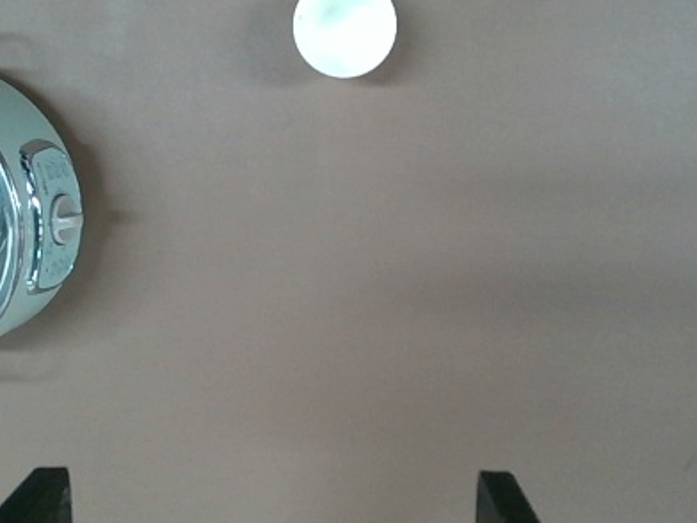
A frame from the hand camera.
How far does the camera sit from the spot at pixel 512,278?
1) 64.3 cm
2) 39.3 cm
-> 1) 64.3 cm
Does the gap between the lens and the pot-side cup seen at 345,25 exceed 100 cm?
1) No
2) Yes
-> 1) No
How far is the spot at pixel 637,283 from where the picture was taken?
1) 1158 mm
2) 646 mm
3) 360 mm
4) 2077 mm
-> 2) 646 mm
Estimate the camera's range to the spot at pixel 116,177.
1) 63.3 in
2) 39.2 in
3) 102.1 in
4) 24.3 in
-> 4) 24.3 in
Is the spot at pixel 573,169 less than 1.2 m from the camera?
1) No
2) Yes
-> 2) Yes
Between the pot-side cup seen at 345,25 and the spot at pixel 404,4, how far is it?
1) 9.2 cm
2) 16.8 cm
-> 1) 9.2 cm
